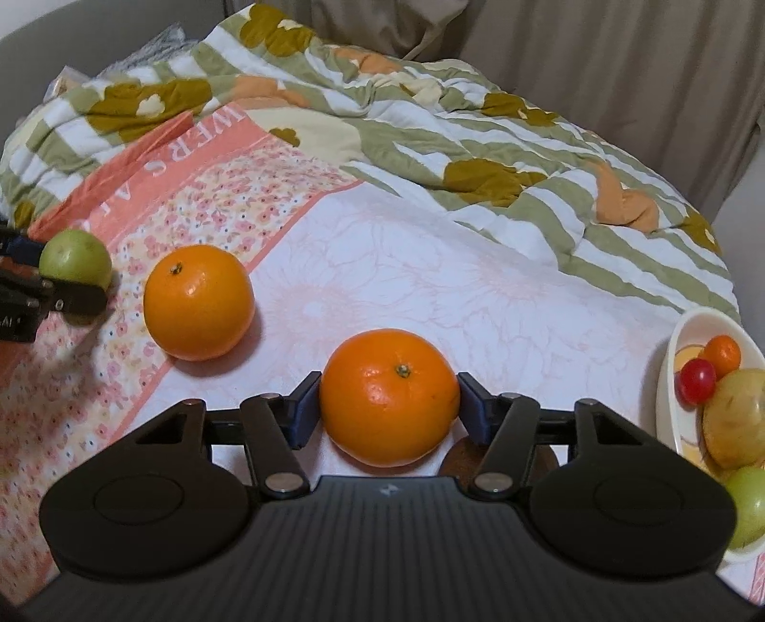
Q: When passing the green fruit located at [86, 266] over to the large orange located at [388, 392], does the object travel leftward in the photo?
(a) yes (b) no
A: (b)
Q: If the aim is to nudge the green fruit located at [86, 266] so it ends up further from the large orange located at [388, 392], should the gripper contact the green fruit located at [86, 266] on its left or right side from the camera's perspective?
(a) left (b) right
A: (b)
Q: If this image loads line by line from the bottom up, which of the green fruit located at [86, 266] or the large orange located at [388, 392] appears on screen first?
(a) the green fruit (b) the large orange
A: (b)
